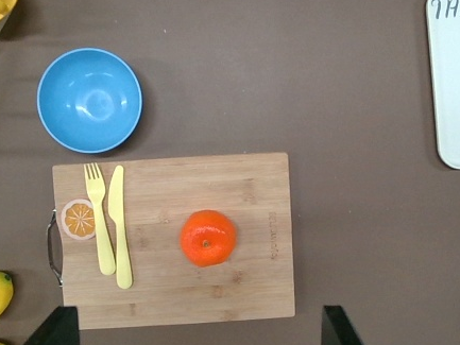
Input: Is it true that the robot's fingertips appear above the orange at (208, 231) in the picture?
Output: No.
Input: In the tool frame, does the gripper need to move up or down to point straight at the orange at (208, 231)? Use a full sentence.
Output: For pointing at the orange at (208, 231), the required vertical shift in the gripper frame is down.
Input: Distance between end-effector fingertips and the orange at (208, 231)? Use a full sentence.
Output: Distance from the claw tips to the orange at (208, 231) is estimated at 358 millimeters.
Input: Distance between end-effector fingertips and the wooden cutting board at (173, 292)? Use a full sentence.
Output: Distance from the claw tips to the wooden cutting board at (173, 292) is estimated at 442 millimeters.
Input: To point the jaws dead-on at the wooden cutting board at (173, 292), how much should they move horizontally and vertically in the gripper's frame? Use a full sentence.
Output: In the gripper frame, pointing the fingers straight at the wooden cutting board at (173, 292) calls for a shift of 67 millimeters left and 162 millimeters down.
